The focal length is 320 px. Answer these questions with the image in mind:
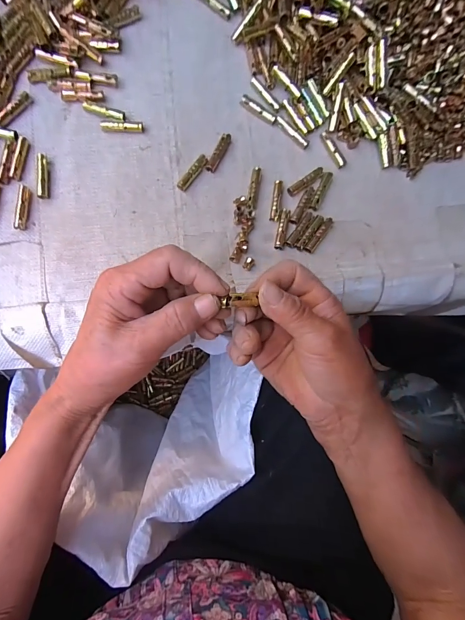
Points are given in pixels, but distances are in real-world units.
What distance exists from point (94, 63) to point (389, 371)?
0.76 m

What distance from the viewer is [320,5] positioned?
13.07 inches

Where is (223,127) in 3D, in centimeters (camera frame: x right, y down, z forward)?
(-1.2, -18.0, 33.5)

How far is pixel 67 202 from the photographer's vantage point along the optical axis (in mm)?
296

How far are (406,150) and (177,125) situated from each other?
0.23 meters

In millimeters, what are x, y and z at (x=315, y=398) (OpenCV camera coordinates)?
(58, 66, 237)

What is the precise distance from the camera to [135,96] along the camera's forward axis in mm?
321

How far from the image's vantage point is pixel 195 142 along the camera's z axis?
32.7 centimetres

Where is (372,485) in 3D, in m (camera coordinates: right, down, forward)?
(0.107, 0.139, 0.257)

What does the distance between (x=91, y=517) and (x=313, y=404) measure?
244 millimetres

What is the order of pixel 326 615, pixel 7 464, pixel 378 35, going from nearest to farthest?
1. pixel 7 464
2. pixel 326 615
3. pixel 378 35

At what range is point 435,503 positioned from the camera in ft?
0.87

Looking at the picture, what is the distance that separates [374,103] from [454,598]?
1.426ft

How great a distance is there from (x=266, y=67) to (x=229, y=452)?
41.1 centimetres

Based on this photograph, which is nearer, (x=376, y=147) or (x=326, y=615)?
(x=326, y=615)

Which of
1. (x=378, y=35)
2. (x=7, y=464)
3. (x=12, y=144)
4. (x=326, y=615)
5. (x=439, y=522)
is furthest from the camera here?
(x=378, y=35)

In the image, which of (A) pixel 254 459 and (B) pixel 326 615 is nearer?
(B) pixel 326 615

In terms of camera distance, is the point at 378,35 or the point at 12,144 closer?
the point at 12,144

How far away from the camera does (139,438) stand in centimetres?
49.8

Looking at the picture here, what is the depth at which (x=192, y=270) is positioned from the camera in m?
0.19

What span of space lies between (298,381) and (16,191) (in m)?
0.30

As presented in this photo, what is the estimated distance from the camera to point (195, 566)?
0.960 ft

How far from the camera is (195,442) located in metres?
0.42
